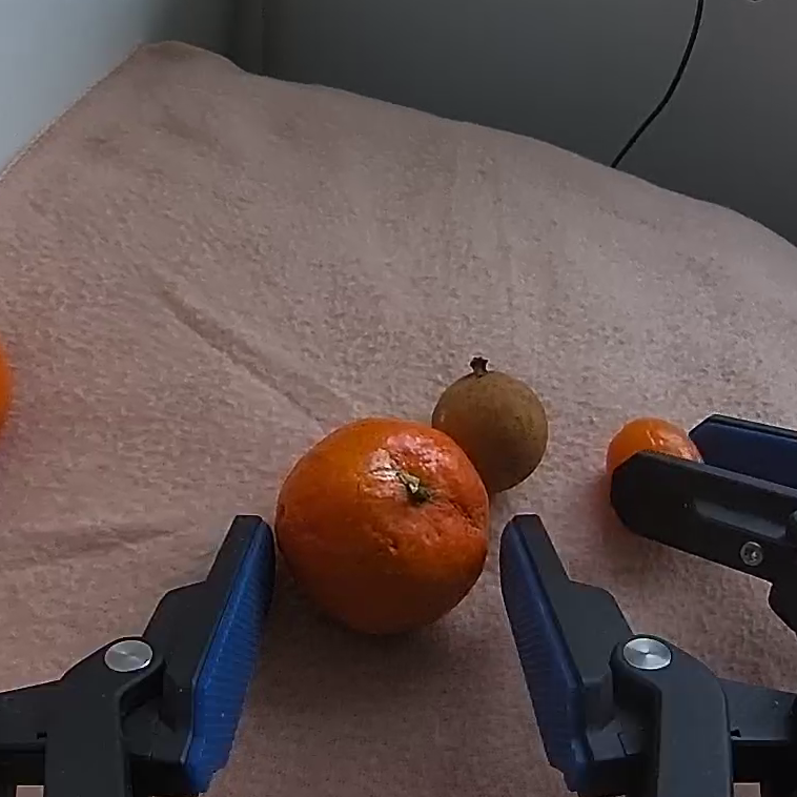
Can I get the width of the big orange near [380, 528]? 3.8 centimetres
